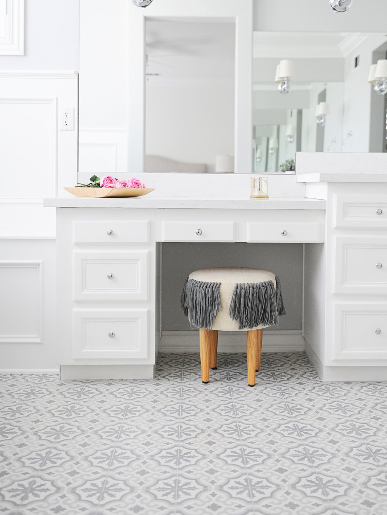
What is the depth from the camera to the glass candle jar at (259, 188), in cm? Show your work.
Edge pixels: (259, 176), (259, 198)
True size across the view ≈ 10.6 cm
Apparent size = 198 - 176 = 22 px
Focal length ≈ 530 px
Depth = focal length · true size / apparent size = 530 · 10.6 / 22 = 255.4 cm
